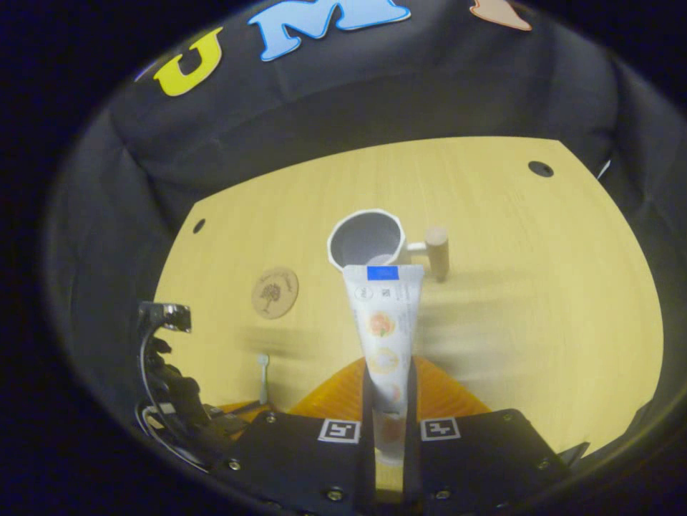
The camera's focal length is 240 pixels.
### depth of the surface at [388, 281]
10.4 cm

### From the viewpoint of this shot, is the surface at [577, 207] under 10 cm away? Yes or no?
no

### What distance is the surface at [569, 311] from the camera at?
16.6 cm

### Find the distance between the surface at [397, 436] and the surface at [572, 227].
37.1 cm

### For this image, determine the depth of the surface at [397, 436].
10.5 cm

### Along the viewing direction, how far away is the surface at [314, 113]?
44.8 cm

